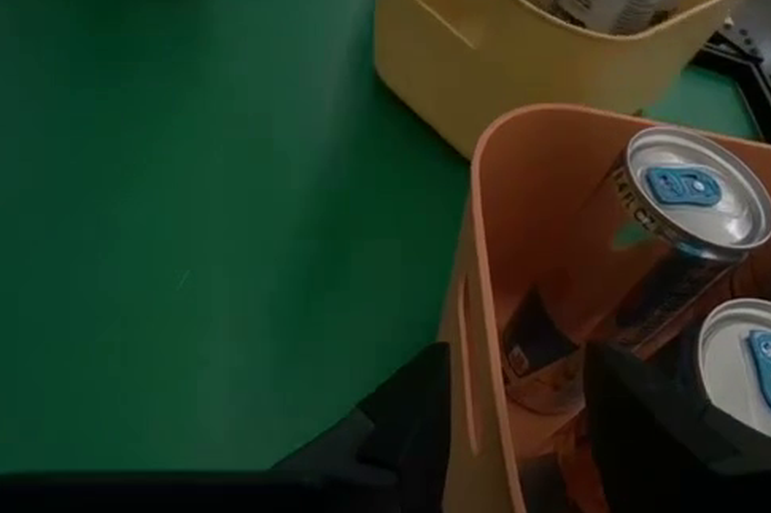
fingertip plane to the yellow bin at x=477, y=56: 7.9 inches
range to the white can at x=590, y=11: 11.1 inches
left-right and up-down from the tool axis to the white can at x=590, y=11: Right: 2.4 inches, then up: 3.6 inches
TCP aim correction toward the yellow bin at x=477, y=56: Left: 0.0 inches, then up: 2.7 inches
